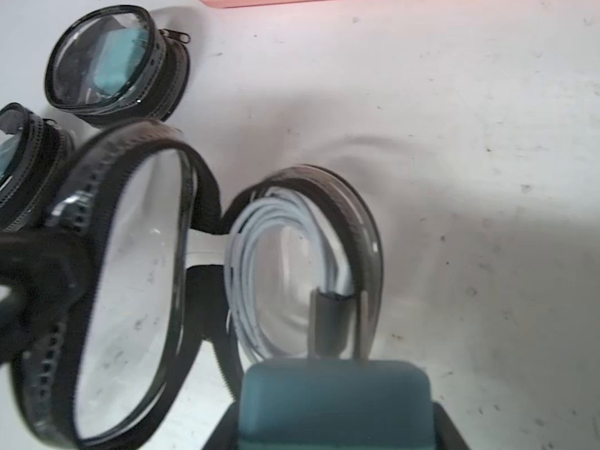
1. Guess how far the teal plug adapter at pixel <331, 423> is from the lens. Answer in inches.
3.0
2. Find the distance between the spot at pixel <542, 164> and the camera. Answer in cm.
15.6
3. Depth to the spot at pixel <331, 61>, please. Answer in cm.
22.1
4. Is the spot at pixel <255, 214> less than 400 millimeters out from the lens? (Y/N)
Y.
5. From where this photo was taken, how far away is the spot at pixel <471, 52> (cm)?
18.2
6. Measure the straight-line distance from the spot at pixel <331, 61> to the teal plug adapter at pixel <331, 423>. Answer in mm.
193
